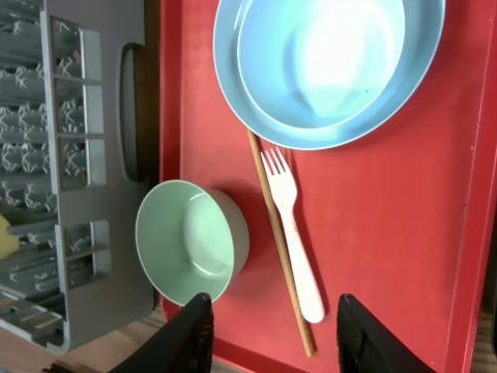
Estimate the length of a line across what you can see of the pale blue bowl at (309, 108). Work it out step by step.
Real size ≈ 17.1 cm
Opposite edges: (217, 74), (424, 74)
Size in pixels = 424 - 217 = 207 px
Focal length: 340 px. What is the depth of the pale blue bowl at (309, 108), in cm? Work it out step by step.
Depth = focal length × real size / size in pixels = 340 × 17.1 / 207 = 28.1 cm
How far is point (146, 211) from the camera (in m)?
0.331
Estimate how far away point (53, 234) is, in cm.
45.3
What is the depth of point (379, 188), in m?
0.268
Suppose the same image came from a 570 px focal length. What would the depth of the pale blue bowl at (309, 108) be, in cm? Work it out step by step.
Depth = focal length × real size / size in pixels = 570 × 17.1 / 207 = 47.1 cm
